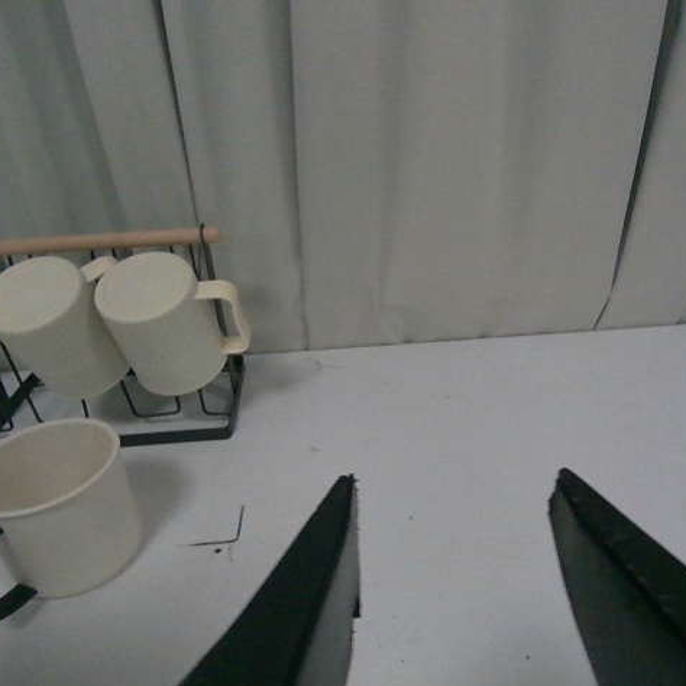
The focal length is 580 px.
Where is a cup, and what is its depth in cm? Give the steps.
Position in the image: (48, 488)
Edges: (7, 439), (60, 597)
Apparent size = √((60 − 7)² + (597 − 439)²) = 167 px
True size ≈ 11.0 cm
Distance = focal length × true size ÷ apparent size = 580 × 11.0 ÷ 167 = 38.2 cm
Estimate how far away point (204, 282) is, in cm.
45.1
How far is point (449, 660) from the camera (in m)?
0.340
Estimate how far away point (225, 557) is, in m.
0.408
